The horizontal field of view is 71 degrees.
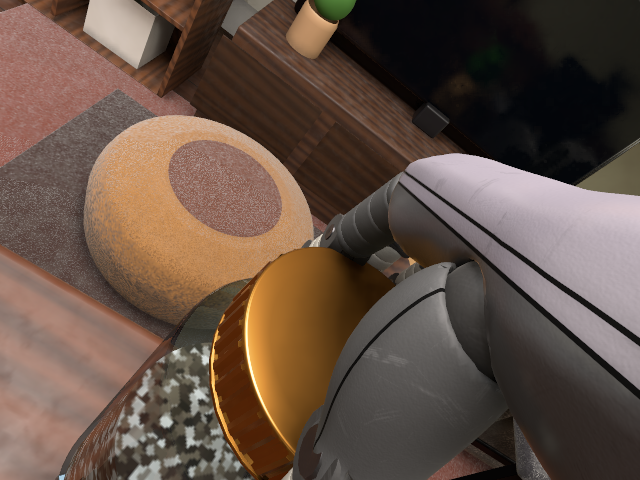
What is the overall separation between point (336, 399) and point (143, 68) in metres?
2.028

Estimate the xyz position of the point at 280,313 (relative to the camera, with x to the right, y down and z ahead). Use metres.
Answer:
(-0.012, 0.022, 0.131)

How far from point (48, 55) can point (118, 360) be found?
1575mm

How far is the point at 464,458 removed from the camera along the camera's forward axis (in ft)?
5.410

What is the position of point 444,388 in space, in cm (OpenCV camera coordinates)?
(2.1, 2.4, 7.4)

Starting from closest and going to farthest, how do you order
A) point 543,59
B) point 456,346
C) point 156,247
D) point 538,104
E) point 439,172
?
point 456,346
point 439,172
point 156,247
point 543,59
point 538,104

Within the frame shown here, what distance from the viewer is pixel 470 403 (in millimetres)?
74

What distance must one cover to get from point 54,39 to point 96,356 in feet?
5.445

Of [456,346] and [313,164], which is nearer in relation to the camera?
[456,346]

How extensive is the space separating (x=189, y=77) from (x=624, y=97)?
68.23 inches

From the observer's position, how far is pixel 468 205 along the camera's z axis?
0.284 ft

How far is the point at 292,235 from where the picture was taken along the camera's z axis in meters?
1.385

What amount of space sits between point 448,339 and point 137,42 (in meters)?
1.970

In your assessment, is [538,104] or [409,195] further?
[538,104]

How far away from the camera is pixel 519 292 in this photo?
0.062 m

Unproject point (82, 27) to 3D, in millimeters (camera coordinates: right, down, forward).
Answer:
(-938, -839, 1766)

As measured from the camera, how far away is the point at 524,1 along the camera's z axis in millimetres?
1485

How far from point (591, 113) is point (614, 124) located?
9.7cm

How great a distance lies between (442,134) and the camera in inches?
76.50

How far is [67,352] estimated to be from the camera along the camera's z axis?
441 mm

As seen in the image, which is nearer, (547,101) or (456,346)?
(456,346)

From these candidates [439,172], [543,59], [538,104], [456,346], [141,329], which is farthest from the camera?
[538,104]

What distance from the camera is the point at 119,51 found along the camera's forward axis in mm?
1774
